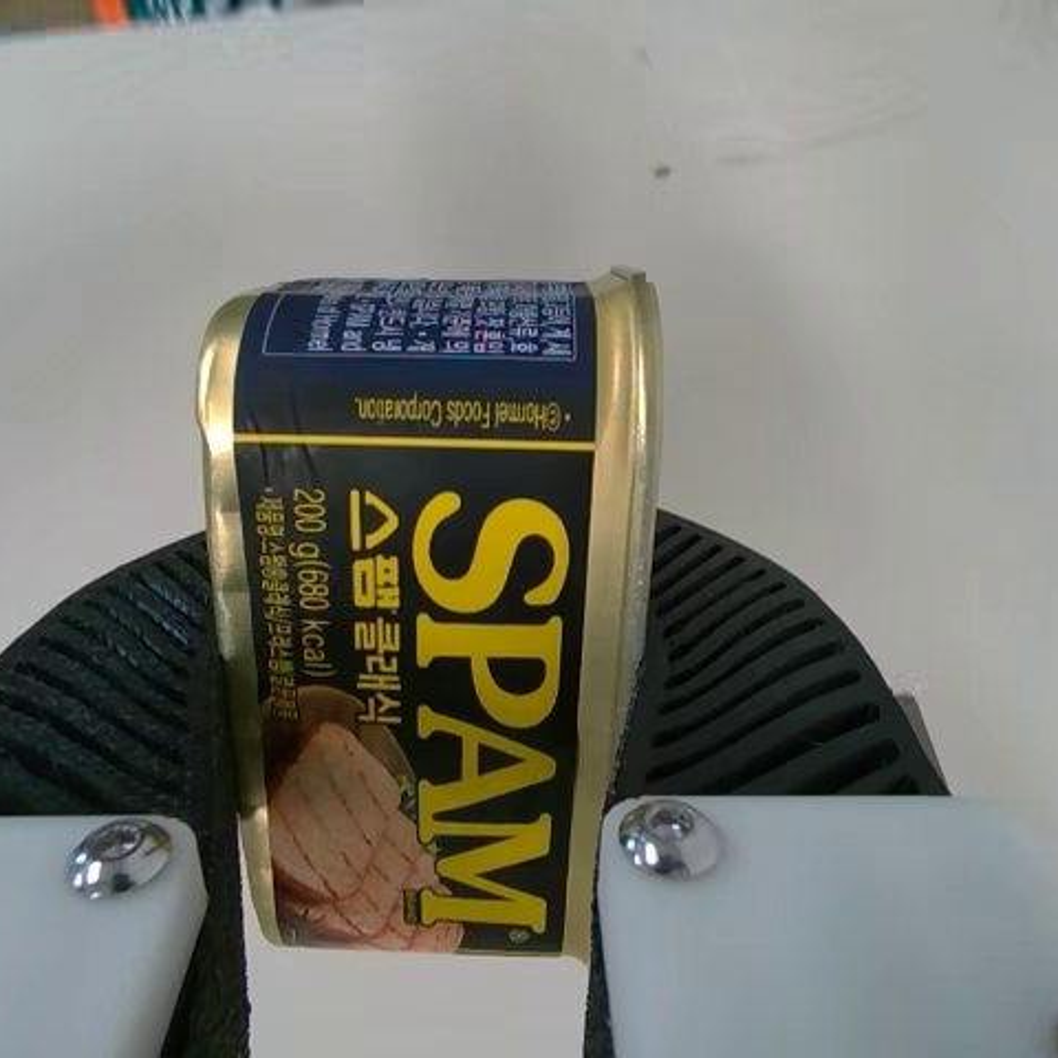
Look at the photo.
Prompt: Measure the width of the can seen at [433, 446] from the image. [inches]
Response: Around 1.8in

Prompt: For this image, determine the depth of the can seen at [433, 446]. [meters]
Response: Around 0.085m

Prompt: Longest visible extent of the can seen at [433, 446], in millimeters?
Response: Around 78mm

